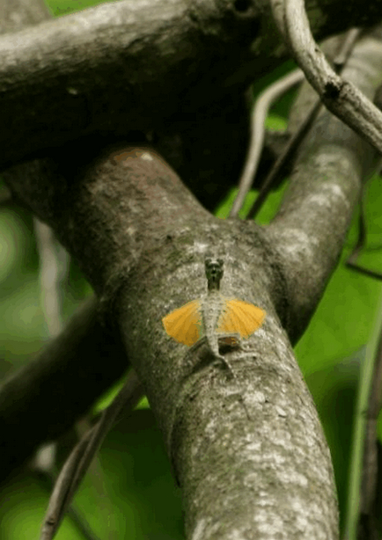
Q: Need depth of pixel (319, 136) from the camera. Answer in mm.
A: 788
Q: please estimate depth for the bare branch near (260, 133)
Answer in mm.
A: 836
Q: is pixel (235, 232) nearer to camera compared to the dry stick near (303, 127)
(Y/N)
A: Y.
Q: I'd like the distance from the camera to pixel (132, 317). Answer in mm.
A: 621
Q: Distance between the bare branch near (260, 133) and the dry stick near (303, 127) please
Answer in mm.
A: 56
Q: What's the distance from my viewpoint to pixel (94, 126)? Answer in mm.
A: 717
Q: If you measured straight from pixel (94, 126) to pixel (235, 232) with a ruler, what would you get? Answer in mm.
A: 129
Q: Find the distance between pixel (132, 317) and pixel (319, 136). Answer in mm.
A: 232
